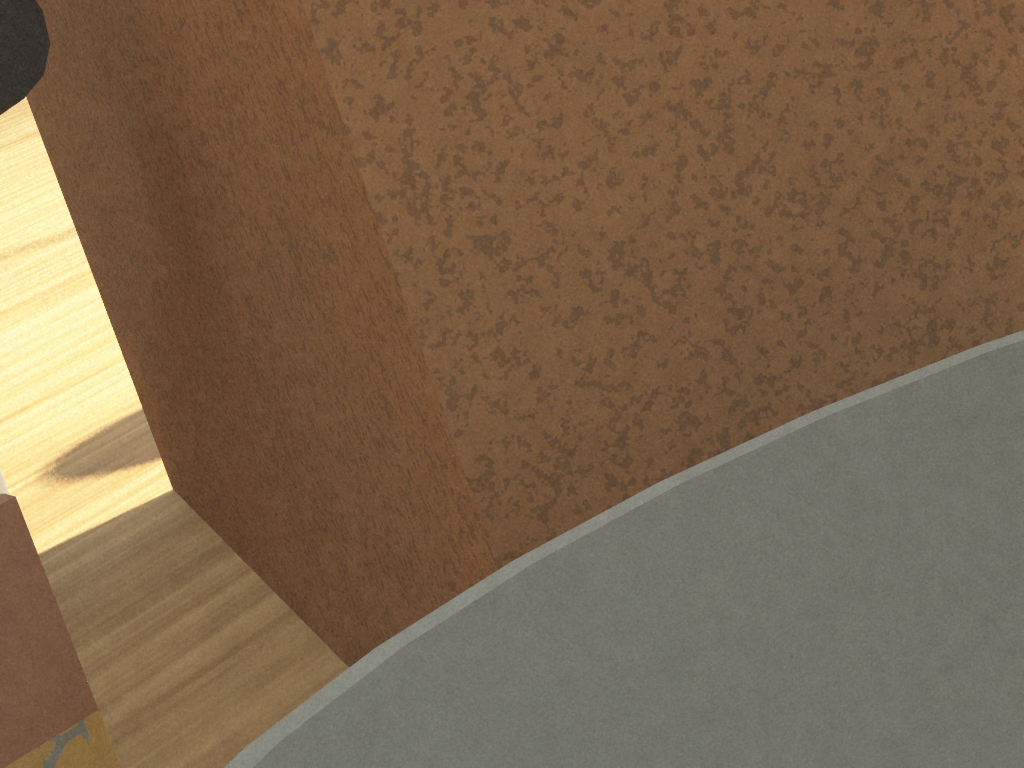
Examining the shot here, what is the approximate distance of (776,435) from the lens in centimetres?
23.0

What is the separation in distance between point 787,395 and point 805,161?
2.6 cm

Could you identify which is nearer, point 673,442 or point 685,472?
point 685,472

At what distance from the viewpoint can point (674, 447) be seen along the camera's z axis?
0.948 feet

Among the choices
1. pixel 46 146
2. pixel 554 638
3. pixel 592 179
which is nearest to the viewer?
pixel 554 638

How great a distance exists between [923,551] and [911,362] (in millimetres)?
67

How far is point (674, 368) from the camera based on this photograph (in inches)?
11.32

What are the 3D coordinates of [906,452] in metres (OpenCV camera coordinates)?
(0.035, 0.006, 0.232)

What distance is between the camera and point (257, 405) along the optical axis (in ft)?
1.341

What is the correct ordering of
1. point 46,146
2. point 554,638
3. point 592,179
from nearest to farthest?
1. point 554,638
2. point 592,179
3. point 46,146

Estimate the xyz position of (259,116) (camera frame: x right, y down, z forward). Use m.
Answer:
(-0.030, -0.032, 0.316)

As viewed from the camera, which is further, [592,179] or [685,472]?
[592,179]

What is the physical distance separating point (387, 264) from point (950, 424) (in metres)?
0.072

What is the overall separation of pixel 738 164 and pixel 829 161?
0.035 feet

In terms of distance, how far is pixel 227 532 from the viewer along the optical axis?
1.680 feet

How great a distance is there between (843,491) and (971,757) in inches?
1.00

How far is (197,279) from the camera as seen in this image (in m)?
0.419

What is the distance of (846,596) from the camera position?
229 millimetres

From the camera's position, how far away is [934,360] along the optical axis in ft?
0.973

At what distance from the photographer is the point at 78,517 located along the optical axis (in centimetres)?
58.3

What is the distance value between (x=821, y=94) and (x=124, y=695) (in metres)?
0.206

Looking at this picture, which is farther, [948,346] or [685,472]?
[948,346]

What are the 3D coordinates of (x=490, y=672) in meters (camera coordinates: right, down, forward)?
(-0.002, 0.023, 0.212)
